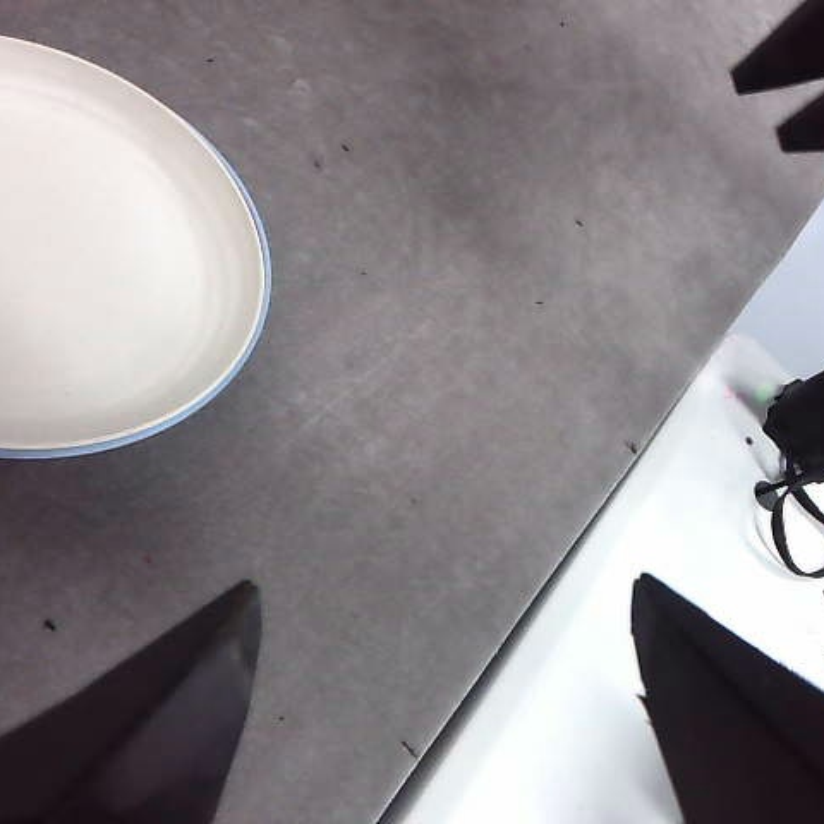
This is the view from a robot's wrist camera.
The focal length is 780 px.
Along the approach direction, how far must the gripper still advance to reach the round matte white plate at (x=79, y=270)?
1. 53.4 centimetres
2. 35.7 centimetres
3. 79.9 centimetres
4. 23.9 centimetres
4
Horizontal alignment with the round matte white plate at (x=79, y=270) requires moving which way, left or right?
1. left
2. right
1
